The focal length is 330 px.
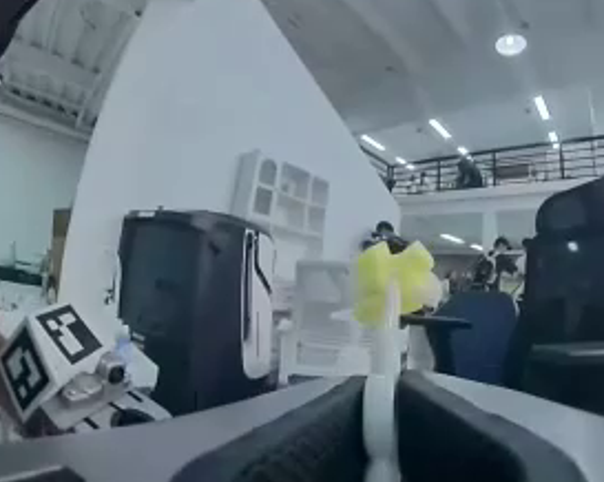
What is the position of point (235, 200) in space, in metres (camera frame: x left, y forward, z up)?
(0.604, 3.071, 0.362)

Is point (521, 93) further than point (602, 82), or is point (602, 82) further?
point (521, 93)

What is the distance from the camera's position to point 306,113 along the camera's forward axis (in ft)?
12.040

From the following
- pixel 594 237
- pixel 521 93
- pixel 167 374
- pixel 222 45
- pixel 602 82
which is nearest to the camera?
pixel 594 237

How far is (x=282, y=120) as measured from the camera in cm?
343.2

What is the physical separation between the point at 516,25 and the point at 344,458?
20.748 ft

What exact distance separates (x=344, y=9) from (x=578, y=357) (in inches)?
247.46

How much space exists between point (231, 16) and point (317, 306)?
116.45 inches

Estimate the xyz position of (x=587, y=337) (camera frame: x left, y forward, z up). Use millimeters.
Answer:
(-718, 650, -274)

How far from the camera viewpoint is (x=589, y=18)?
10.540 ft

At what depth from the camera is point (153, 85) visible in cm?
173.5

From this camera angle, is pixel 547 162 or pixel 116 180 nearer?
pixel 116 180

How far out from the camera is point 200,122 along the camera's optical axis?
276.4 cm

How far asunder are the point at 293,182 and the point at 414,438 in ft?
10.798

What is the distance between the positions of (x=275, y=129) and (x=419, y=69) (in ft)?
13.905

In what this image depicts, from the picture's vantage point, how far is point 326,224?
3.819 metres

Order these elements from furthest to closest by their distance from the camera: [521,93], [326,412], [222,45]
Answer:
[521,93]
[222,45]
[326,412]

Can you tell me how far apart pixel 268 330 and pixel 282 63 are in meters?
2.899

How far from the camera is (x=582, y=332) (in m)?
0.666

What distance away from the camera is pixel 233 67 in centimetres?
296.9

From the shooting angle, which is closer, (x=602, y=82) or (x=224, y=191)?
(x=224, y=191)

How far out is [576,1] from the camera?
3.094 m

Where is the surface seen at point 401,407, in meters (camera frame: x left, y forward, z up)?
(-0.028, 0.095, -0.052)
